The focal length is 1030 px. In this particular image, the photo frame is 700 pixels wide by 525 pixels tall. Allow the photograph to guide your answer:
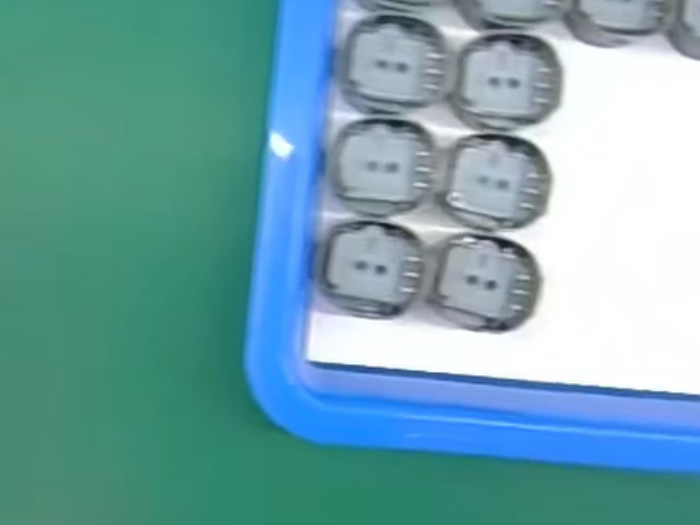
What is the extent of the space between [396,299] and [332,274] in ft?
0.058

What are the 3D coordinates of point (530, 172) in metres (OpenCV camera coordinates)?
(0.047, -0.024, 0.268)

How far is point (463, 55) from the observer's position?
264 millimetres

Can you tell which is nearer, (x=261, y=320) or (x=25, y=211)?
(x=261, y=320)

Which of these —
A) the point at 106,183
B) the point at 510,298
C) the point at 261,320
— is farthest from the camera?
the point at 106,183

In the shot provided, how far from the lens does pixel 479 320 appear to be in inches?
10.55

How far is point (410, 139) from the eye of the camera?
26.2 cm

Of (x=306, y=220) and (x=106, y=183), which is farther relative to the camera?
(x=106, y=183)

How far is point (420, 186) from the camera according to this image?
0.861 feet

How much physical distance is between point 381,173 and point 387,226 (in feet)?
0.045

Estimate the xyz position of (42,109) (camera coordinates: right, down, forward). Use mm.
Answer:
(-87, -43, 290)

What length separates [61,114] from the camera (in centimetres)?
29.3

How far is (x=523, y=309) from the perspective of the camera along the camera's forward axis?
26.8 cm

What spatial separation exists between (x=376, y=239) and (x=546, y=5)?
76mm

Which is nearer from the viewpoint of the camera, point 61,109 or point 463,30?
point 463,30

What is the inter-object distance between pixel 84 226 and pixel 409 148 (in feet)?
0.330

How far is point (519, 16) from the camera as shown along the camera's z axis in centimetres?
26.6

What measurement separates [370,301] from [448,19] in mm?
75

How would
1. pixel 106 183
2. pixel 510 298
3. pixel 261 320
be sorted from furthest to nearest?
pixel 106 183 → pixel 510 298 → pixel 261 320

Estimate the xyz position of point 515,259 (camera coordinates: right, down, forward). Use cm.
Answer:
(4.3, -0.1, 26.7)

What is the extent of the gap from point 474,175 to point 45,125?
12.2 centimetres

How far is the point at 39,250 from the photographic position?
11.52 inches

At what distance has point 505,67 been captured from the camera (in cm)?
26.6
